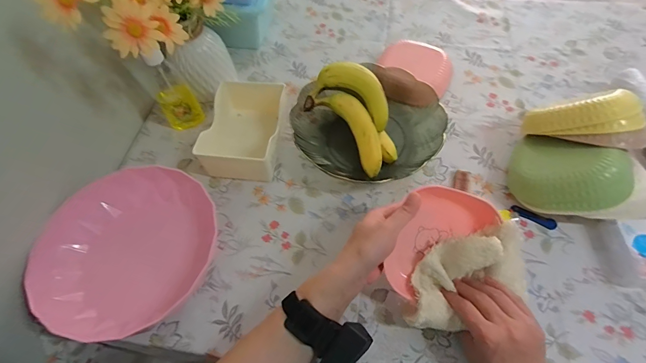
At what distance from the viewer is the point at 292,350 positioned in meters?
0.384

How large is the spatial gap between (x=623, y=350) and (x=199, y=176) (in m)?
0.621

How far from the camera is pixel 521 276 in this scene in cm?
43.3

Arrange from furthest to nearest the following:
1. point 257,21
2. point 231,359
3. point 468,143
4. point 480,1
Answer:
1. point 480,1
2. point 257,21
3. point 468,143
4. point 231,359

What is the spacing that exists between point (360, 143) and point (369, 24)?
372 millimetres

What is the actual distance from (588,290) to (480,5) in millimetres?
630

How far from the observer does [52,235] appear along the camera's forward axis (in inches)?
19.05

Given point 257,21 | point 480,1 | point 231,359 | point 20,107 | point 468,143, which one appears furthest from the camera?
point 480,1

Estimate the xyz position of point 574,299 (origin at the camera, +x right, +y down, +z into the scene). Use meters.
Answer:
(0.324, 0.152, 0.457)

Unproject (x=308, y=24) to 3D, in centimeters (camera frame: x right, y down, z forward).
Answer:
(-3.3, -34.8, 78.5)

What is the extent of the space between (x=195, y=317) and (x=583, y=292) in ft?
1.666

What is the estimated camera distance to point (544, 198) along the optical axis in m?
0.483

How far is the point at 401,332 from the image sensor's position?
44.5cm

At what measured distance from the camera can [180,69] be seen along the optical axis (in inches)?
24.14

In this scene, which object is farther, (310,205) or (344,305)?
(310,205)

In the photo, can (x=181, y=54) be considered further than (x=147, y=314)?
Yes

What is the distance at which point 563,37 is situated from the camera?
2.359 ft

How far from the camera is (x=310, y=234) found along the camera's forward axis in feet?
1.716

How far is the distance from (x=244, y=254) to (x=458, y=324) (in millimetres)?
295

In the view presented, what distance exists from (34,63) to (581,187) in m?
0.716

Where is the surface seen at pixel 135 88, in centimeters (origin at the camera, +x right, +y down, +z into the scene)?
(-32.9, -16.3, 62.1)

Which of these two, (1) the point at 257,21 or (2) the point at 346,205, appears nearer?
(2) the point at 346,205

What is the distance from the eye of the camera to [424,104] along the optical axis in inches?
23.40
